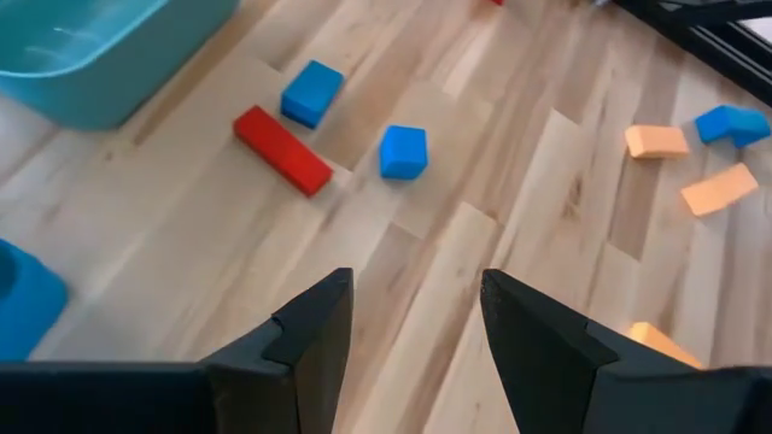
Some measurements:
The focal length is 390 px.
To slide the orange rectangular block at pixel (717, 192) away from the centre of the photo, which side of it should you push on, left or right?
[A] left [B] right
A
From the camera's view, can you rule out the small blue block at pixel (309, 94) being to the right of the orange rectangular block at pixel (717, 192)?
[A] no [B] yes
B
